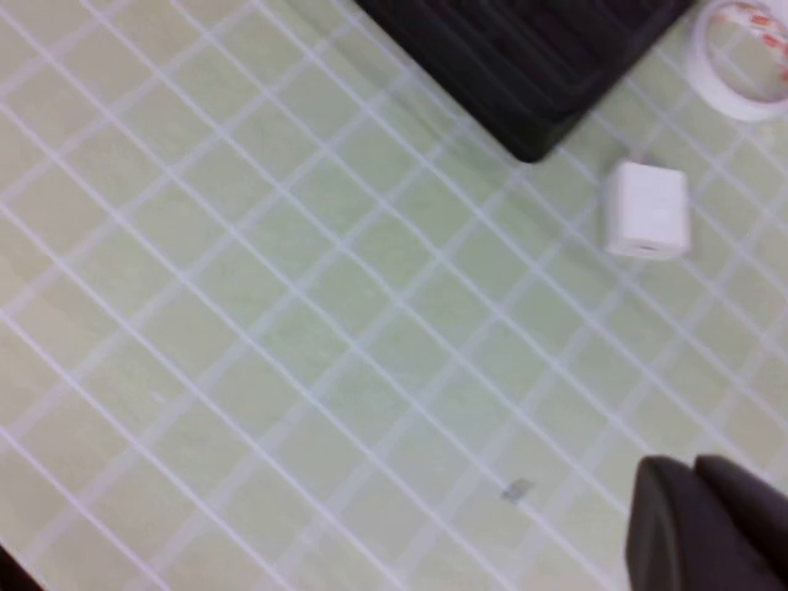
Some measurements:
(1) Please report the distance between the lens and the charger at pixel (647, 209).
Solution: The depth is 48 cm.
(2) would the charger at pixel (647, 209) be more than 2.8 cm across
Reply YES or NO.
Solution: YES
